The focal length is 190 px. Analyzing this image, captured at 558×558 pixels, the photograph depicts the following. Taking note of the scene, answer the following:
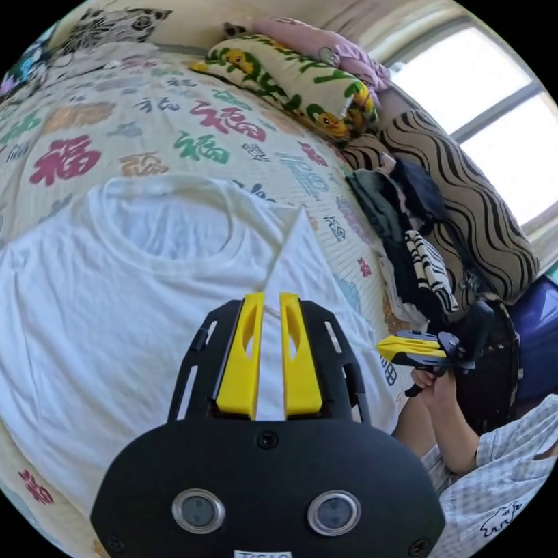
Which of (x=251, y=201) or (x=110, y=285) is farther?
(x=251, y=201)

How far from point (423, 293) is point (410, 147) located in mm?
903

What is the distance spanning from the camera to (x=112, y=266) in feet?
0.590

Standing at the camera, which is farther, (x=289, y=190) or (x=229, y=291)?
(x=289, y=190)

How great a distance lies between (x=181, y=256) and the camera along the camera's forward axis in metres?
0.236

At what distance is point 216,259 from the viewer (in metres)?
0.263

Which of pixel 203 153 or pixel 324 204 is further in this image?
pixel 324 204

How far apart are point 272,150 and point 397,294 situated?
56.7 centimetres

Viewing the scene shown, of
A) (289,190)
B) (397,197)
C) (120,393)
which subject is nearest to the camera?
(120,393)

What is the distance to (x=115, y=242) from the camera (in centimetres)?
19.0

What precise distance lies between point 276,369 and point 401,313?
1.536 feet

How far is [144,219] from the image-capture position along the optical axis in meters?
0.225

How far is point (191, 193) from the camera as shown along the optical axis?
28.0 centimetres

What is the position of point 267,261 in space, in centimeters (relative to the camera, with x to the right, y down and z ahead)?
(-1.9, -2.8, 31.1)

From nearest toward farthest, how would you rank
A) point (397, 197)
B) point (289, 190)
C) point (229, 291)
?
point (229, 291)
point (289, 190)
point (397, 197)

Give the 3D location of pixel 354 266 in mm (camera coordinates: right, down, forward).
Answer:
(197, -33, 481)

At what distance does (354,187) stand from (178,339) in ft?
2.621

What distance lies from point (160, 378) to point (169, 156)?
0.373 meters

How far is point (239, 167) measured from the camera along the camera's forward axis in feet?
1.247

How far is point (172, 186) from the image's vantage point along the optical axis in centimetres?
26.5

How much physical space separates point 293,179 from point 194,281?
398 mm

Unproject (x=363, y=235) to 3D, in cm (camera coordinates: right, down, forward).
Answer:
(27.7, -14.3, 59.1)

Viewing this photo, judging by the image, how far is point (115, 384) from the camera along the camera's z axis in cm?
13.8
